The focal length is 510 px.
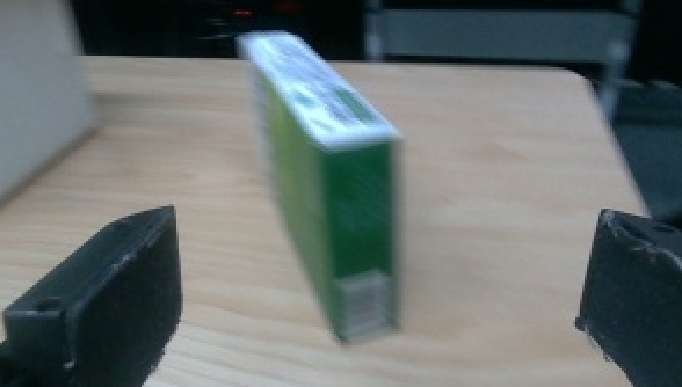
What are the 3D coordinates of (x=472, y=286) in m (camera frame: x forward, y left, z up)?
(0.245, -0.064, -0.045)

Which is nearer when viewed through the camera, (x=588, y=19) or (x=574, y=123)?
(x=574, y=123)

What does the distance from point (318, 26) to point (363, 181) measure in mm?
1668

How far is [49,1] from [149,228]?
319mm

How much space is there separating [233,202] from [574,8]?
5.261ft

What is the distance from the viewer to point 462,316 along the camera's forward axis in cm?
22.7

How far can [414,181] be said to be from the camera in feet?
1.08

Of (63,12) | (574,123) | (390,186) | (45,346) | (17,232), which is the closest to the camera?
(45,346)

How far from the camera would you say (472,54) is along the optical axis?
5.616 feet

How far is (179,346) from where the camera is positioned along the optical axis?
21.5cm

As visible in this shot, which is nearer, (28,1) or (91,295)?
(91,295)

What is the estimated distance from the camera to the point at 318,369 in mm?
203

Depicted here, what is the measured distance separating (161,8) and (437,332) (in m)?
1.62

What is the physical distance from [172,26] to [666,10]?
64.64 inches

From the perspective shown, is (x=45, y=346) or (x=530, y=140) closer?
(x=45, y=346)

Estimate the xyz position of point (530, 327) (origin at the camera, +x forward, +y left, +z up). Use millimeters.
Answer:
(221, -83, -59)

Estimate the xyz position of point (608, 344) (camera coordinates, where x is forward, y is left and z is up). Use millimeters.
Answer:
(86, -46, -26)

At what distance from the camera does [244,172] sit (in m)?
0.35

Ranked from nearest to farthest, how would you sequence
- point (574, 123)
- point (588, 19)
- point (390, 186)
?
point (390, 186) < point (574, 123) < point (588, 19)

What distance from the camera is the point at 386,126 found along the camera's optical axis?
0.18 metres

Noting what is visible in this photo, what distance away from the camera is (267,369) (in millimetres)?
204

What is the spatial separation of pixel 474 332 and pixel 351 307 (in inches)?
2.25

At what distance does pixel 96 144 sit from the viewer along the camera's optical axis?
392 millimetres
